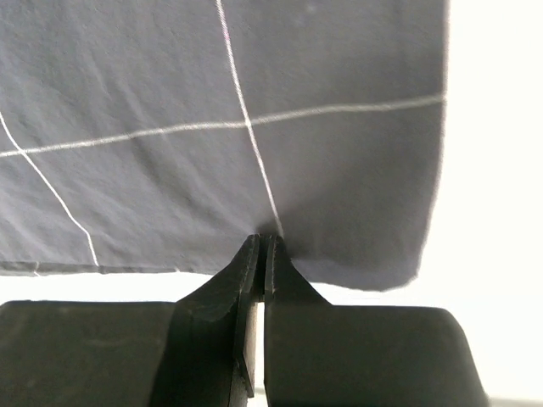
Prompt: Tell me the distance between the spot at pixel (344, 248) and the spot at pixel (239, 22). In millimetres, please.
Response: 95

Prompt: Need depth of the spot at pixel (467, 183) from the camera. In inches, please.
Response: 4.8

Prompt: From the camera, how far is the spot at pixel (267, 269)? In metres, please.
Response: 0.103

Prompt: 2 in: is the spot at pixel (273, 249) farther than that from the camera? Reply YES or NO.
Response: YES.

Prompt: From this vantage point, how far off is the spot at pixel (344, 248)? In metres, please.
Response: 0.143

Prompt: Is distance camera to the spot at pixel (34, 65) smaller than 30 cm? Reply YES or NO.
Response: YES.

